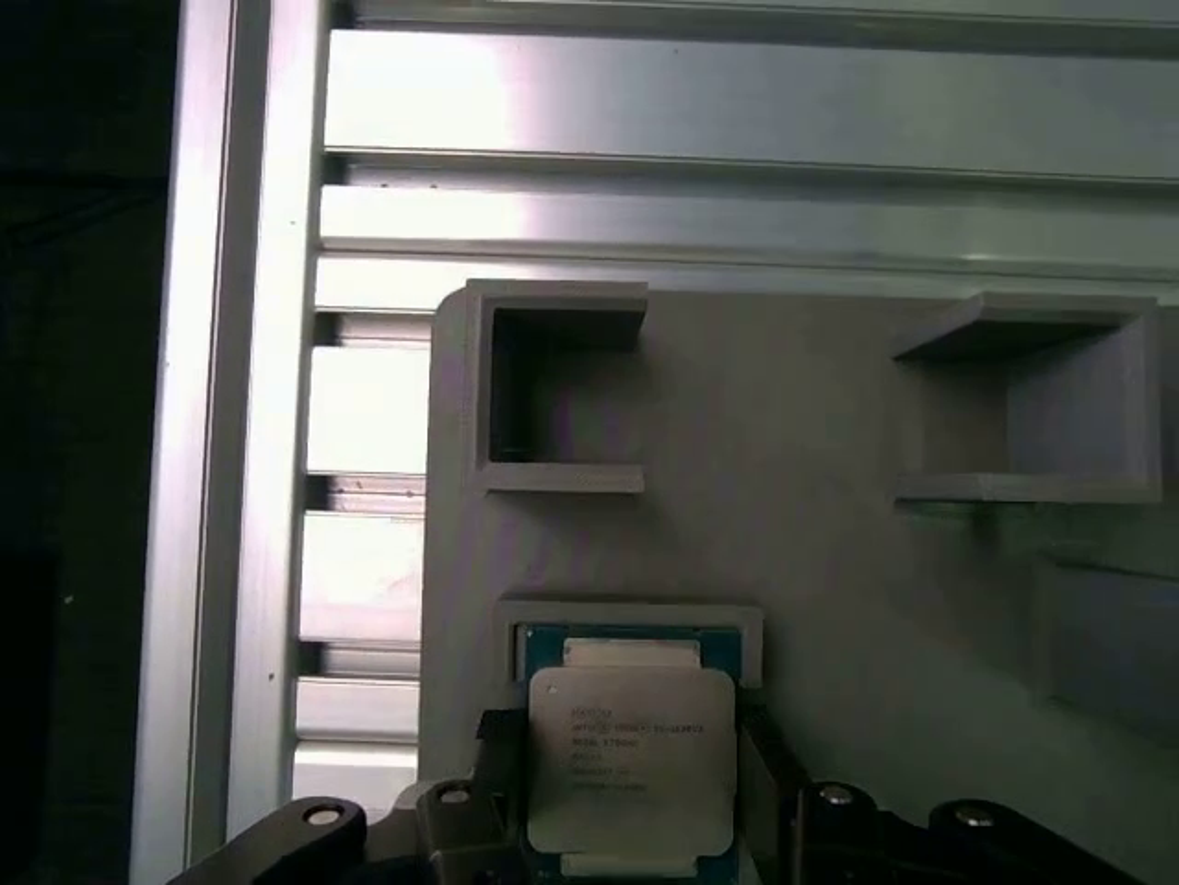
Give your best guess for how wide the grey plastic post block at <1038, 386> is.
[1] 1.6 cm
[2] 4.7 cm
[3] 2.8 cm
Answer:
2
How far is the grey plastic post block at <1038, 386> from me, looking through this camera?
[1] 34.7 cm
[2] 15.8 cm
Answer:
2
